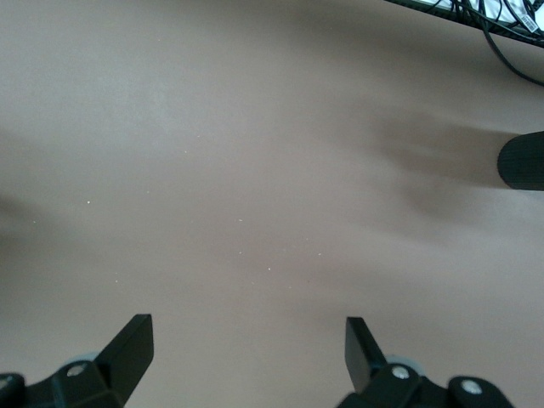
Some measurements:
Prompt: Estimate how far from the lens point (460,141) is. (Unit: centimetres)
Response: 56.1

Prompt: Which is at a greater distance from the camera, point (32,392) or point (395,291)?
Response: point (395,291)

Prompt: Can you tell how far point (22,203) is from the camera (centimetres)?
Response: 56.8

